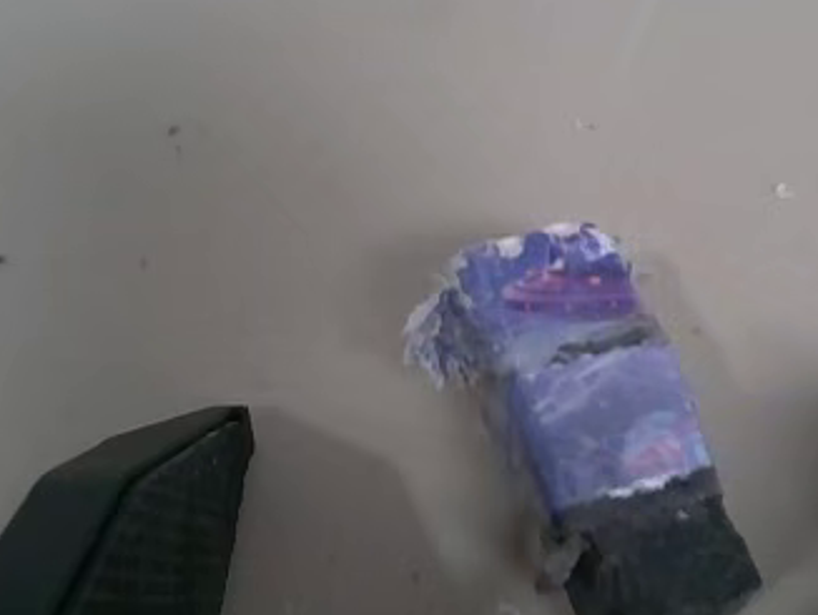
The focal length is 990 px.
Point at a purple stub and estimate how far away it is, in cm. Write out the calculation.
Position in the image: (538, 322)
Opposite edges: (486, 410), (656, 323)
Span in the image = √((656 − 486)² + (410 − 323)²) = 191 px
True span ≈ 1.9 cm
Depth = focal length × true span ÷ span in the image = 990 × 1.9 ÷ 191 = 9.8 cm
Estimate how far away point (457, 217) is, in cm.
12.1
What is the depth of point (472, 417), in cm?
11.0
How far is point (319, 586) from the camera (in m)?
0.10
